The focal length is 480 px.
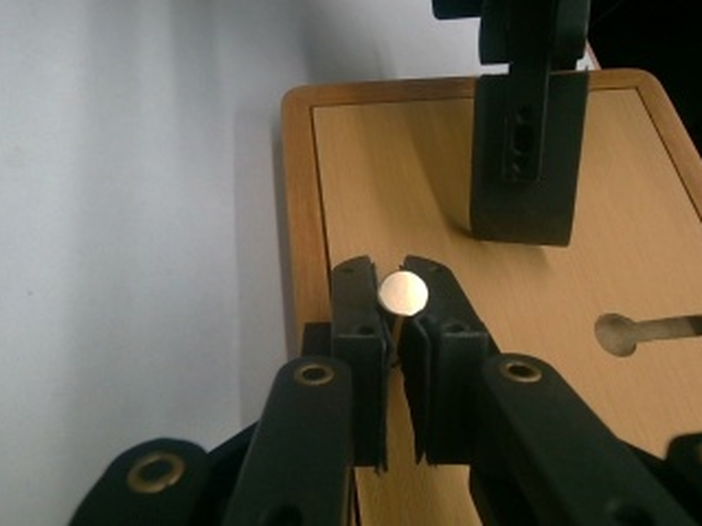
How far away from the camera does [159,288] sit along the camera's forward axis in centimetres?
11.2

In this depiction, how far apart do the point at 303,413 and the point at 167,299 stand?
0.07 m

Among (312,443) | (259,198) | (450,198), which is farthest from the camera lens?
(259,198)

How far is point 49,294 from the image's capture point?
3.86 inches

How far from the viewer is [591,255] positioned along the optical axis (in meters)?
0.11

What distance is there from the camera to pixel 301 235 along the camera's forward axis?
0.11m

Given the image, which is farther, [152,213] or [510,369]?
[152,213]

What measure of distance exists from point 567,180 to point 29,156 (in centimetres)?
11.4

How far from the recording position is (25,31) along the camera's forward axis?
0.382 feet

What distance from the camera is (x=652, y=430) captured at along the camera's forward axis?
0.09 m

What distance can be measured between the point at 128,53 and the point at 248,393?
9.9 centimetres

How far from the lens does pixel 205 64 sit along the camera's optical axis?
14.8 centimetres

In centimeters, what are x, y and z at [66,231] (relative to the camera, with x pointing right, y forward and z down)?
(-6.3, 10.5, -0.7)

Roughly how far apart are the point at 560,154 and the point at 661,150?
0.219ft

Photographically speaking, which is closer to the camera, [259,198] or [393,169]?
[393,169]

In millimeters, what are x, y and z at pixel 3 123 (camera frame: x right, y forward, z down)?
(-78, 105, -31)

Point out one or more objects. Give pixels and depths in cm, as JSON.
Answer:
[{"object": "small round metal-headed pin", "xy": [404, 294], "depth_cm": 8.1}]

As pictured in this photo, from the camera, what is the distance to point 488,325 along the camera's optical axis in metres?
0.10
